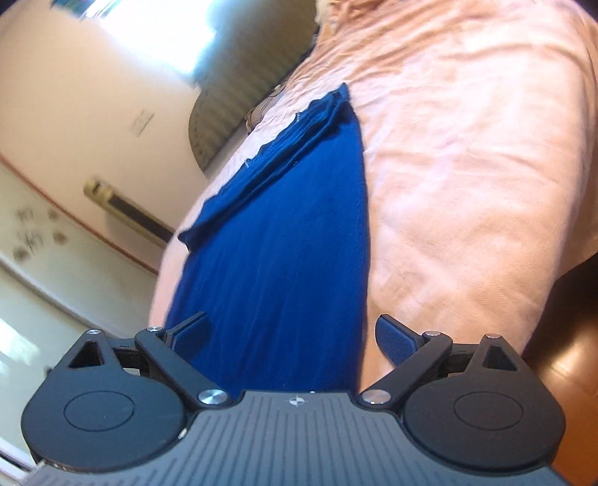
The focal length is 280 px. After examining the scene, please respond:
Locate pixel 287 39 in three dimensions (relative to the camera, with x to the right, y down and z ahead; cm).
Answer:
(-6.3, -139.3, 145.4)

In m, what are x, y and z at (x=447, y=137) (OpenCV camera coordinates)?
(0.117, -0.087, 0.180)

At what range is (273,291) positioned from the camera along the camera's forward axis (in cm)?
24.8

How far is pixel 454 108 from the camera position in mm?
188

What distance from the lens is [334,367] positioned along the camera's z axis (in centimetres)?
15.7

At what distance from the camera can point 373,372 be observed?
0.14m

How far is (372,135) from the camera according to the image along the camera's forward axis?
0.26 metres

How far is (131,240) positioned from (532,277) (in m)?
1.91

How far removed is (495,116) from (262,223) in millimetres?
279

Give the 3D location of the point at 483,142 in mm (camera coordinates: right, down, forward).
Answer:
(128, -75, 149)

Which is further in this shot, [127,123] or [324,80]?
[127,123]

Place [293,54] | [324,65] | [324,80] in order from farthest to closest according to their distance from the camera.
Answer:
[293,54]
[324,65]
[324,80]

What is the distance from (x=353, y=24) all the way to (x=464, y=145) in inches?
33.90

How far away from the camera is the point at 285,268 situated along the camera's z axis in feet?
0.83

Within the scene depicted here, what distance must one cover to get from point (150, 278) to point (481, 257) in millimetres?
1830

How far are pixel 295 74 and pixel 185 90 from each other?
3.065ft

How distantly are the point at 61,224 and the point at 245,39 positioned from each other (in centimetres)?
161.3

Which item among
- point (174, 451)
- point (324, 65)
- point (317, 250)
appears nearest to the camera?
point (174, 451)

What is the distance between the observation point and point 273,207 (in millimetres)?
347

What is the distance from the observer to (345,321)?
169 millimetres

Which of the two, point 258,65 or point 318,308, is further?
point 258,65

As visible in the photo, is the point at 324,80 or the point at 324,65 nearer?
the point at 324,80

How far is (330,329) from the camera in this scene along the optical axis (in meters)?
0.18
